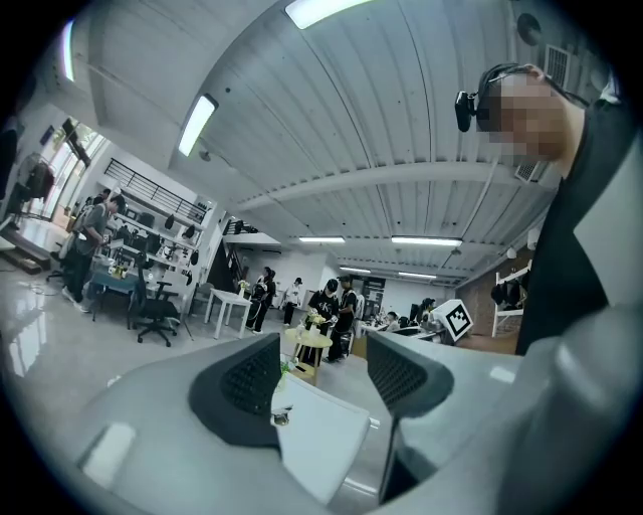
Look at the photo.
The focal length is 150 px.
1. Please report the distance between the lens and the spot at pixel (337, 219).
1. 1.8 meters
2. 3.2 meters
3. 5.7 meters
2. 3.2 meters
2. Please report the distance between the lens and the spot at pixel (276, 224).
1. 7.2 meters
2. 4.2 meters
2. 4.2 meters
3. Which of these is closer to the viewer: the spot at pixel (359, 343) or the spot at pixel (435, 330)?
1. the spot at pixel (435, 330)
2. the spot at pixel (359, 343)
1. the spot at pixel (435, 330)
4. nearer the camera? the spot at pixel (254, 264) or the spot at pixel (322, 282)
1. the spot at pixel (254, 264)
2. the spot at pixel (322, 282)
2. the spot at pixel (322, 282)
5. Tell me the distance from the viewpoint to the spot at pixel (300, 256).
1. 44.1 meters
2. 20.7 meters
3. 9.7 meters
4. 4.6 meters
4. 4.6 meters
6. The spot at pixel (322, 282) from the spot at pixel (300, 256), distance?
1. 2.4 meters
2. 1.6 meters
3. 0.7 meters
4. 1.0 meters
4. 1.0 meters
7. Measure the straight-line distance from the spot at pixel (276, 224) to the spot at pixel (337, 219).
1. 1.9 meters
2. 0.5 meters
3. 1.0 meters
1. 1.9 meters
